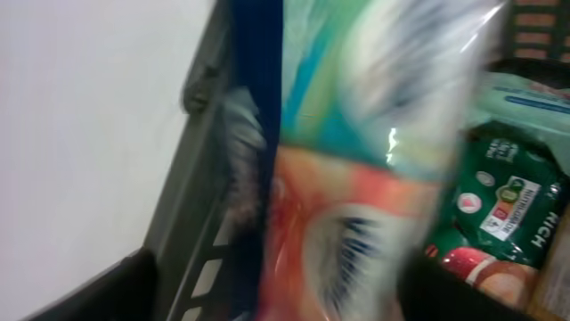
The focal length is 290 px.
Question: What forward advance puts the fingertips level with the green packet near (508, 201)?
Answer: approximately 9.5 cm

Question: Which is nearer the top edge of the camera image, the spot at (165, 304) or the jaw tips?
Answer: the jaw tips

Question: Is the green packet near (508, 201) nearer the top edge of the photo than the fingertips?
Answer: yes

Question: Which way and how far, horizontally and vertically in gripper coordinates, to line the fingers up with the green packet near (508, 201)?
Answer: 15.4 cm to the right / 4.0 cm down

